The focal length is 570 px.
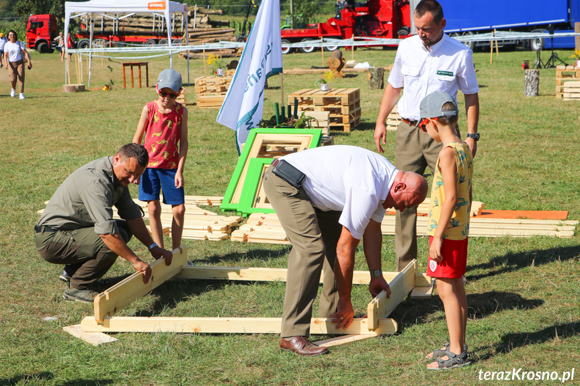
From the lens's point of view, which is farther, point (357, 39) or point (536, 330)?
point (357, 39)

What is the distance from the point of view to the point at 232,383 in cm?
352

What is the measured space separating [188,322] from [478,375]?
2.03m

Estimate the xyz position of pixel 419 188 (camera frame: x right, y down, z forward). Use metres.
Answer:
(0.82, -0.03, 3.62)

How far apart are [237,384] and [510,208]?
16.3 ft

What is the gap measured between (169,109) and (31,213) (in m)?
3.12

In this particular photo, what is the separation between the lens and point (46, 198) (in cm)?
794

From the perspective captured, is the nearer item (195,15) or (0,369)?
(0,369)

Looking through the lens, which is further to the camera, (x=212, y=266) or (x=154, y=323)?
(x=212, y=266)

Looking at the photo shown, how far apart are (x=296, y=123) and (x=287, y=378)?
5.50m

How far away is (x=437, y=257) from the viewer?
3510 mm

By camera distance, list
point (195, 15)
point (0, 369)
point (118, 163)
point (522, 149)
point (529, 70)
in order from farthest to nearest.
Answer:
1. point (195, 15)
2. point (529, 70)
3. point (522, 149)
4. point (118, 163)
5. point (0, 369)

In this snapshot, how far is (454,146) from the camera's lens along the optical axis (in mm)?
3486

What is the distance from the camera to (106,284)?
5219 millimetres

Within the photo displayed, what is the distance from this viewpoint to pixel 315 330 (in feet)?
13.5

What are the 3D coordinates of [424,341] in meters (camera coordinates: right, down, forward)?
(0.95, 1.05, 4.02)

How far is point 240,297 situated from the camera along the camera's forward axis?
16.0ft

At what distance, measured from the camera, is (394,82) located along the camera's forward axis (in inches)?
203

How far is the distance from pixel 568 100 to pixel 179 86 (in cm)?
1330

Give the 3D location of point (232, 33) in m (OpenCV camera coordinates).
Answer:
(-4.13, -11.38, 40.53)

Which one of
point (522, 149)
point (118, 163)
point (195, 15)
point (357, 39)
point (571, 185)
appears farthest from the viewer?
point (195, 15)

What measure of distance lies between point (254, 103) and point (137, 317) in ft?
15.3

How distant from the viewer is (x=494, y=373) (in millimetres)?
3537
